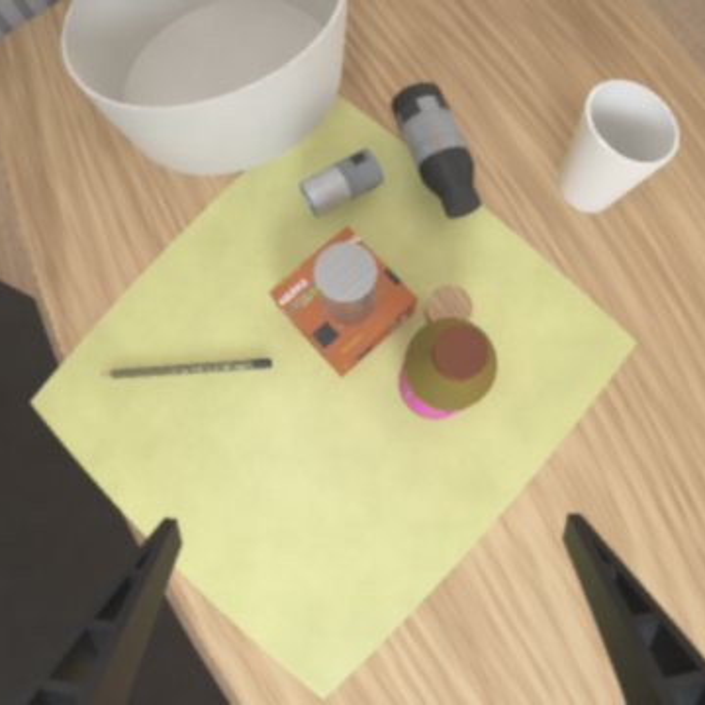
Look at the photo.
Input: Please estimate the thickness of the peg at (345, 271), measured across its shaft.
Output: Around 3.7 cm.
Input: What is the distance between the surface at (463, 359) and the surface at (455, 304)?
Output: Around 12.1 cm.
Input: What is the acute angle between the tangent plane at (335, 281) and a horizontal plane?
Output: Around 0°.
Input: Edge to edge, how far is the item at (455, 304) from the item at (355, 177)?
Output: Around 9.9 cm.
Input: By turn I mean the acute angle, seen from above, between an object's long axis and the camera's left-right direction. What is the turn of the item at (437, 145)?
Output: Around 72°.
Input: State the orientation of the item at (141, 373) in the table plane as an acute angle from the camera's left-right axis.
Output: Around 4°.
